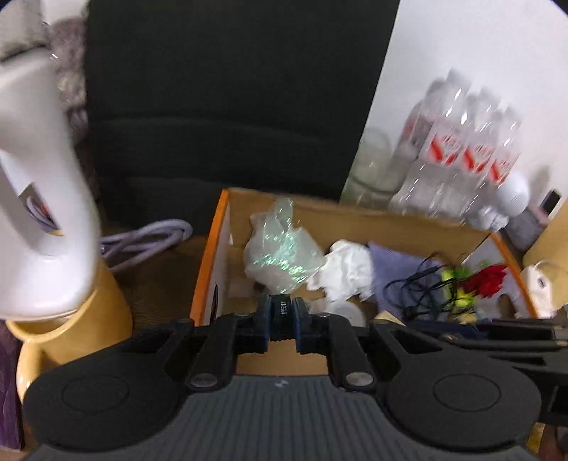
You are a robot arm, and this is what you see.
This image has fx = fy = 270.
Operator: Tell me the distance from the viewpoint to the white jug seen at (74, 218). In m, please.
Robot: 0.102 m
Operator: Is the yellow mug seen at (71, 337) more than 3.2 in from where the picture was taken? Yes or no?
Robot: yes
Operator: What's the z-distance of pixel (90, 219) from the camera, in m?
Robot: 0.111 m
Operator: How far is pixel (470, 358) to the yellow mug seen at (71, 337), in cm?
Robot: 19.3 cm
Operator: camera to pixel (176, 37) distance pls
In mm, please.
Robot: 147 mm
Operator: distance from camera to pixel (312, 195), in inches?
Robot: 9.7 in
